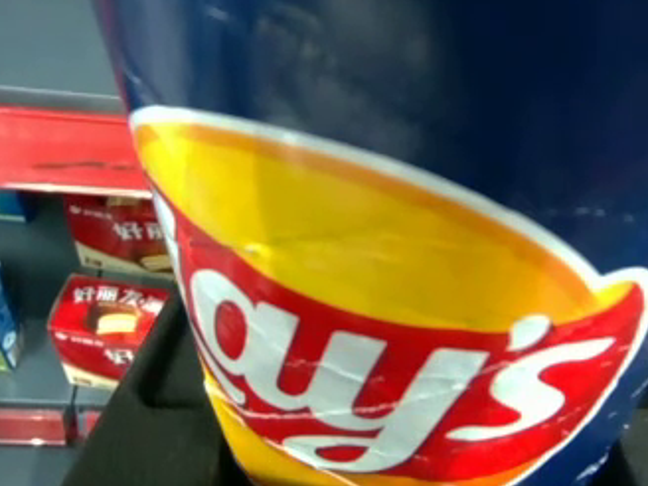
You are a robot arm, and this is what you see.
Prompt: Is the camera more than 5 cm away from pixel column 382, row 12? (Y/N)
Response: N

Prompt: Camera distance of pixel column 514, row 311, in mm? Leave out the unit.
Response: 52

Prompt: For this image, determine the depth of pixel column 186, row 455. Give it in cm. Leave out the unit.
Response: 7.8

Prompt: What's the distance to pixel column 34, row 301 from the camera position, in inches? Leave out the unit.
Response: 25.1

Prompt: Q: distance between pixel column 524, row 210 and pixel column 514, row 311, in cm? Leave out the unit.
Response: 1.0

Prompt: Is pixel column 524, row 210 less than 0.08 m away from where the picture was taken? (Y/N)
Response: Y

